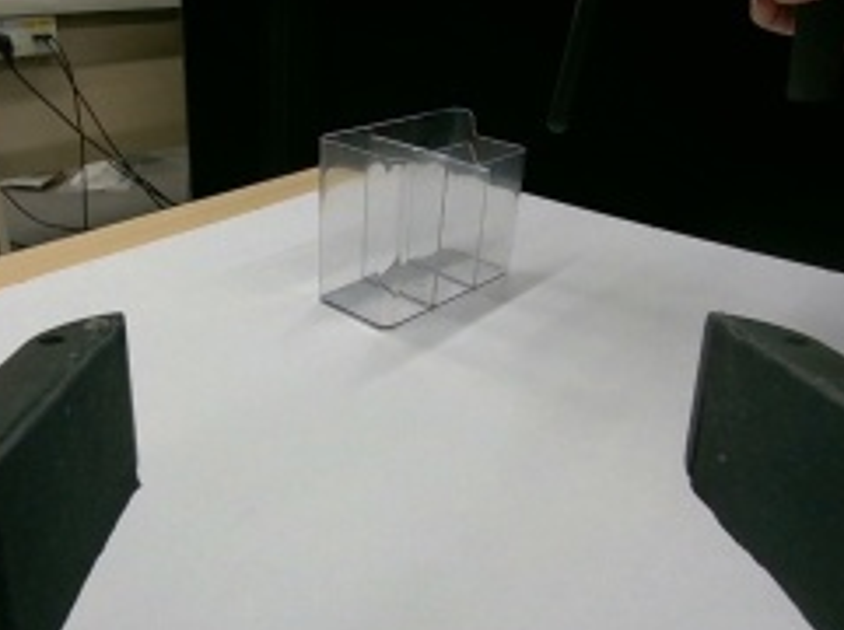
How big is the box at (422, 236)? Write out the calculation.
Actual size ≈ 12.8 cm
Edges: (422, 113), (422, 313)
Size in the image = 313 − 113 = 200 px
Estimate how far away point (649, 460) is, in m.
0.339
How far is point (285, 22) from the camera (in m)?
1.448
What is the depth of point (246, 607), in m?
0.256
